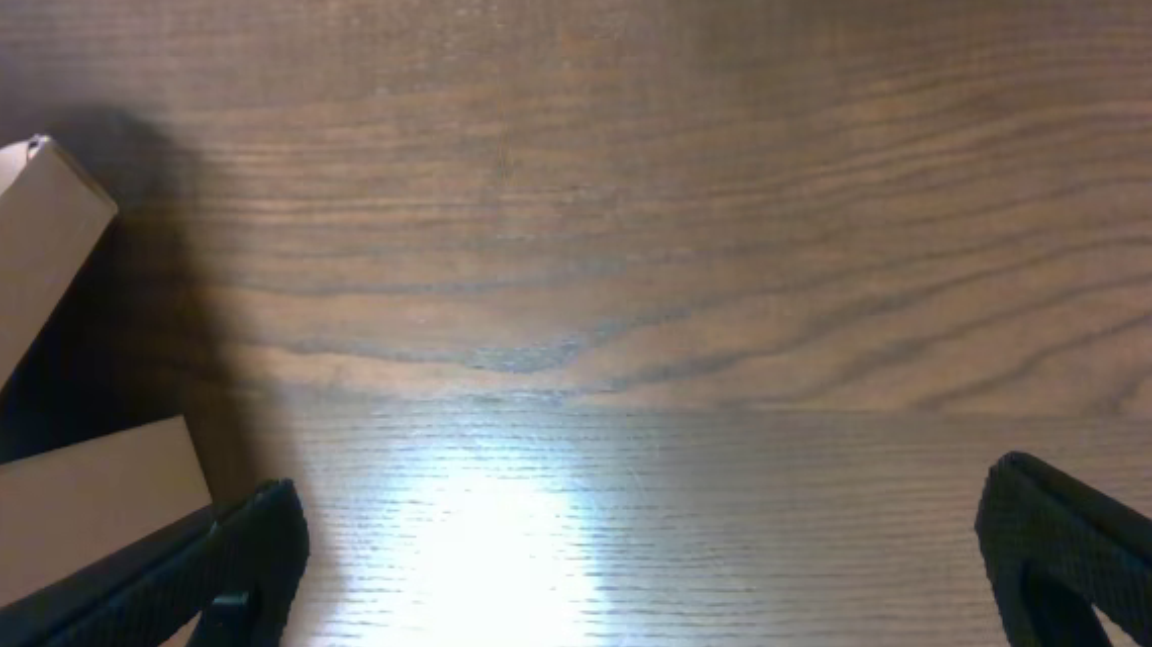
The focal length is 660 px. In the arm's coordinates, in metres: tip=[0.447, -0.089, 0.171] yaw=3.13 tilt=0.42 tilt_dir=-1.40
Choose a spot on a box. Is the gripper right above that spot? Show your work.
Box: pixel (49, 211)
Spot straight below the gripper: (658, 364)
Offset right in the picture ≈ -0.243 m
Offset up in the picture ≈ 0.062 m
Picture right, in the arm's axes = (cos(yaw), sin(yaw)) = (cos(3.13), sin(3.13)) = (-1.000, 0.012)
Picture up, in the arm's axes = (-sin(yaw), cos(yaw)) = (-0.012, -1.000)
Move = offset right × picture right + offset up × picture up = -0.243 × (-1.000, 0.012) + 0.062 × (-0.012, -1.000) = (0.242, -0.065) m
Target = tip + move = (0.447, -0.089) + (0.242, -0.065) = (0.689, -0.154) m
Length of the move = √(0.242² + (-0.065)²) = 0.251 m
Lined up (within 0.02 m)? 0.251 ≥ 0.02, so no
